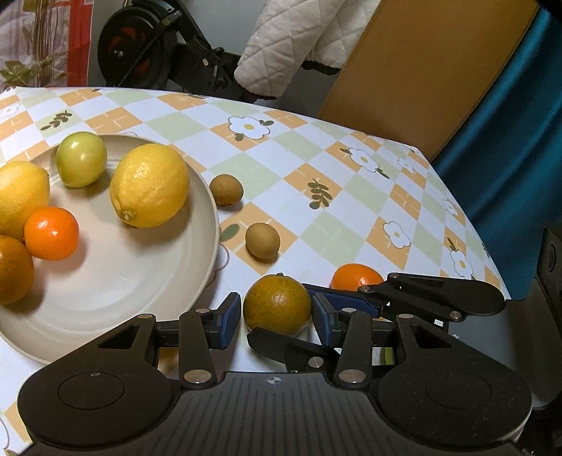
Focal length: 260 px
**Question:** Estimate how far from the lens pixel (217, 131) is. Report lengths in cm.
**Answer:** 28.7 centimeters, roughly.

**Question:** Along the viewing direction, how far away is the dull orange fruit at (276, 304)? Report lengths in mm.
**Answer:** Its depth is about 140 millimeters.

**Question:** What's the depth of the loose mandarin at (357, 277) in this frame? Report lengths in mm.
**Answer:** Close to 189 millimeters.

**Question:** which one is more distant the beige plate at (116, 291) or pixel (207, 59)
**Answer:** Pixel (207, 59).

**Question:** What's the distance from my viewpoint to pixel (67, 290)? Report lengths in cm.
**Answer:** Depth: 13.0 centimeters.

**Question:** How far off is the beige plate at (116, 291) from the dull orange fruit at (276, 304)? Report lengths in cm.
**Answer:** About 10.3 centimeters apart.

